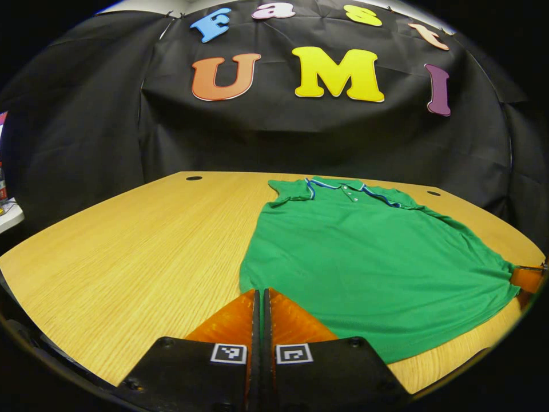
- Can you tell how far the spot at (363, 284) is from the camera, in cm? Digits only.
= 15.1
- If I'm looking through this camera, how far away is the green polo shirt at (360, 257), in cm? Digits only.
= 19.2
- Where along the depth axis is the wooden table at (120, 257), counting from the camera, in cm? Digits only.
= 16.0
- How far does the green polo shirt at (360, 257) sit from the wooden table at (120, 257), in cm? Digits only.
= 29.4
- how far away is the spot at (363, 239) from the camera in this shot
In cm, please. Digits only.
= 22.6
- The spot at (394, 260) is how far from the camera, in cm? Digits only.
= 18.1
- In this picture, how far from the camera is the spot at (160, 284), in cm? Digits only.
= 13.7
